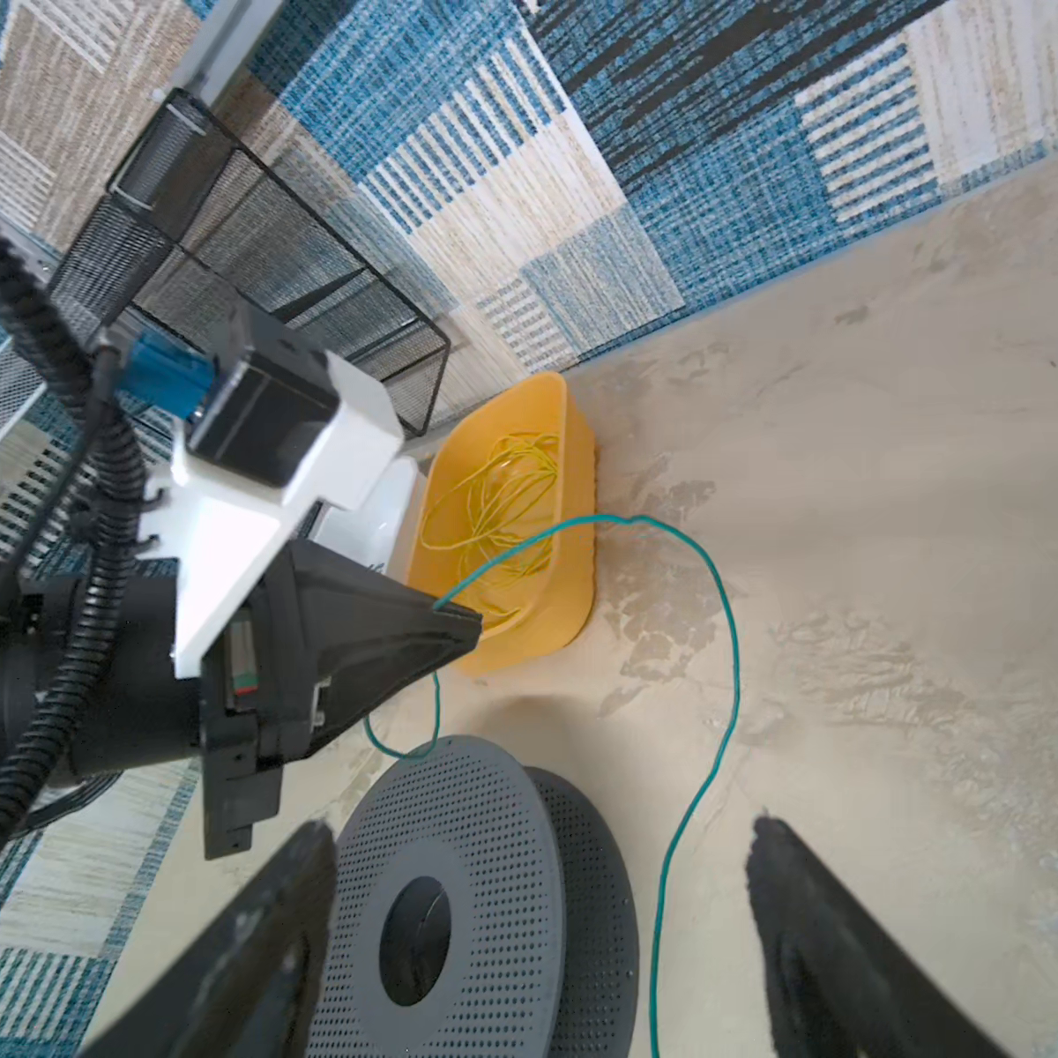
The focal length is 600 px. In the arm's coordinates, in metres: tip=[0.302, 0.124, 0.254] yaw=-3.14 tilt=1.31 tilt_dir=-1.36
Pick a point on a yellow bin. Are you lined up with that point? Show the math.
Yellow bin: at (547, 600)
Spot straight below the gripper: (911, 1023)
Offset right in the picture ~ -0.125 m
Offset up in the picture ~ 0.212 m
Picture right, in the arm's axes = (cos(yaw), sin(yaw)) = (cos(-3.14), sin(-3.14)) = (-1.000, -0.002)
Picture up, in the arm's axes = (-sin(yaw), cos(yaw)) = (0.002, -1.000)
Move = offset right * picture right + offset up * picture up = -0.125 * (-1.000, -0.002) + 0.212 * (0.002, -1.000) = (0.125, -0.212) m
New position = tip + move = (0.302, 0.124) + (0.125, -0.212) = (0.427, -0.088) m
Distance to move = sqrt(0.125**2 + (-0.212)**2) = 0.246 m
Lined up (within 0.02 m)? 0.246 >= 0.02, so no
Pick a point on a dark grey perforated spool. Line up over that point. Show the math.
Dark grey perforated spool: at (600, 949)
Spot straight below the gripper: (911, 1023)
Offset right in the picture ~ -0.138 m
Offset up in the picture ~ 0.038 m
Picture right, in the arm's axes = (cos(yaw), sin(yaw)) = (cos(-3.14), sin(-3.14)) = (-1.000, -0.002)
Picture up, in the arm's axes = (-sin(yaw), cos(yaw)) = (0.002, -1.000)
Move = offset right * picture right + offset up * picture up = -0.138 * (-1.000, -0.002) + 0.038 * (0.002, -1.000) = (0.138, -0.038) m
New position = tip + move = (0.302, 0.124) + (0.138, -0.038) = (0.440, 0.086) m
Distance to move = sqrt(0.138**2 + (-0.038)**2) = 0.143 m
Lined up to begin with (within 0.02 m)? 0.143 >= 0.02, so no
